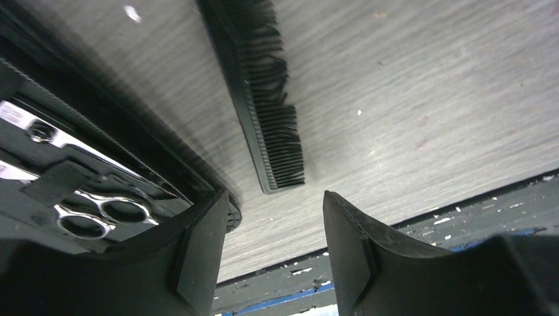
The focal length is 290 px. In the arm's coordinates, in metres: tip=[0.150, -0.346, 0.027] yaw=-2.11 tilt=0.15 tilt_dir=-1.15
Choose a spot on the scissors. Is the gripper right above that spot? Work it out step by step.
Scissors: at (10, 172)
Going straight down, the gripper lands at: (272, 177)
Gap right in the image: about -0.118 m
Gap up in the image: about 0.022 m
Image right, in the arm's axes = (cos(yaw), sin(yaw)) = (cos(-2.11), sin(-2.11)) = (-0.513, -0.858)
Image up, in the arm's axes = (-sin(yaw), cos(yaw)) = (0.858, -0.513)
Move = gap right * image right + gap up * image up = -0.118 * (-0.513, -0.858) + 0.022 * (0.858, -0.513) = (0.079, 0.090) m
New position = tip + move = (0.150, -0.346) + (0.079, 0.090) = (0.229, -0.256) m
Length of the move = sqrt(0.079^2 + 0.090^2) = 0.120 m
Lined up (within 0.02 m)? 0.120 >= 0.02, so no
